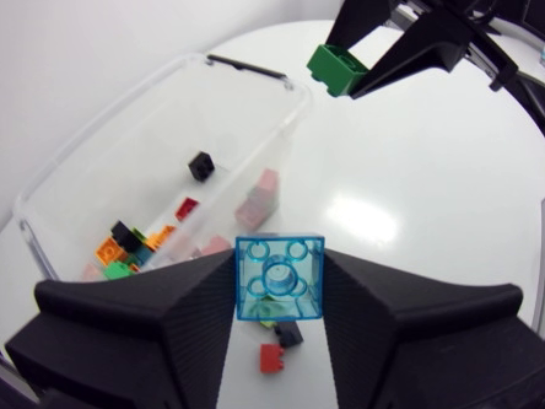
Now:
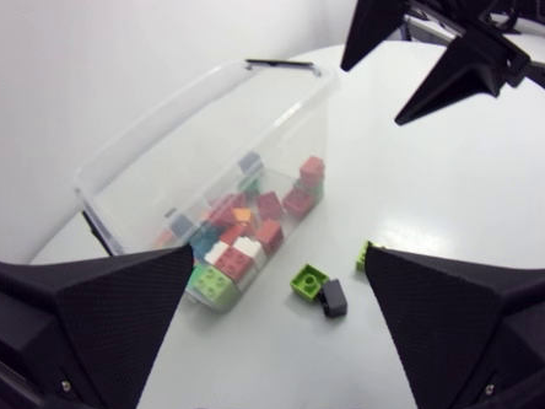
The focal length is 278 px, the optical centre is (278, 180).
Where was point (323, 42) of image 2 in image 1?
[292, 16]
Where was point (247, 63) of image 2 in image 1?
[208, 59]
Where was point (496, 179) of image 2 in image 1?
[456, 204]
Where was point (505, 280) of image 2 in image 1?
on the gripper
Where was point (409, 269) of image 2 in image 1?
on the gripper
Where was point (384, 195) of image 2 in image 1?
[341, 212]
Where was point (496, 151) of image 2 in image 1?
[460, 171]
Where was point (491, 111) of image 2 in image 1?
[460, 123]
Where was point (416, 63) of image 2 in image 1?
hidden
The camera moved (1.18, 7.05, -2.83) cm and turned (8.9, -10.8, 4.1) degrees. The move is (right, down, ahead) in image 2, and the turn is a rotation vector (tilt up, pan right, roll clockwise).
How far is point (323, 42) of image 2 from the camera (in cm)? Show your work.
In image 1: (292, 16)
Lens distortion: too large to triangulate
Depth by eye ≈ 103.7 cm
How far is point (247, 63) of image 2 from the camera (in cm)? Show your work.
In image 1: (208, 59)
Lens distortion: too large to triangulate
Depth by eye ≈ 35.7 cm
